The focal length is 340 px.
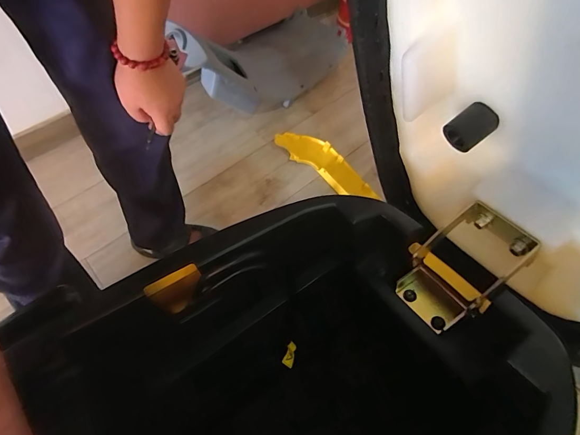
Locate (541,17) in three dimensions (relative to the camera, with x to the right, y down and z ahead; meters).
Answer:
(0.127, -0.101, 0.173)

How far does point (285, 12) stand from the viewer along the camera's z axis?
125.1 centimetres

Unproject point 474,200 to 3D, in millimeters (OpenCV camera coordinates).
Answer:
(147, -13, 275)

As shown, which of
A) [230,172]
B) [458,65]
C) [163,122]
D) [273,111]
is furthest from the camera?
[273,111]

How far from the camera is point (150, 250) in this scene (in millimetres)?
821

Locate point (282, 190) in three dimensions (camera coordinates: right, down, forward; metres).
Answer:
(-0.021, -0.078, 0.985)

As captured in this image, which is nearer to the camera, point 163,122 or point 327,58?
point 163,122

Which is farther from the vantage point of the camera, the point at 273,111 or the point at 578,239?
the point at 273,111

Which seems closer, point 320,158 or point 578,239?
point 578,239

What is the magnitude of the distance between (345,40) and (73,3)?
3.196 feet

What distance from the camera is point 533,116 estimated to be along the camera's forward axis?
21.7cm

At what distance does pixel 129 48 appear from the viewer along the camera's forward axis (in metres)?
0.417

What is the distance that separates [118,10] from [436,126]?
0.366 m

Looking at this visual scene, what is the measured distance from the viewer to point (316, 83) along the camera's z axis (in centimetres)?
115.4

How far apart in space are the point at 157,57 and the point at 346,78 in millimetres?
832

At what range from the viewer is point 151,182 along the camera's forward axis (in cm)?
64.4

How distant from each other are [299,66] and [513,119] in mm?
1050

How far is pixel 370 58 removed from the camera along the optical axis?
24.8 cm

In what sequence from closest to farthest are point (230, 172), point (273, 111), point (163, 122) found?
1. point (163, 122)
2. point (230, 172)
3. point (273, 111)

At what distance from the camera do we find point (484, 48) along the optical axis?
0.212 m

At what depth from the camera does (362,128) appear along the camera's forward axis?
1.091 metres

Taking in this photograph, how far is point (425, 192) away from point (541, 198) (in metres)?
0.088

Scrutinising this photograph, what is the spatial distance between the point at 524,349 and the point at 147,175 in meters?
0.608
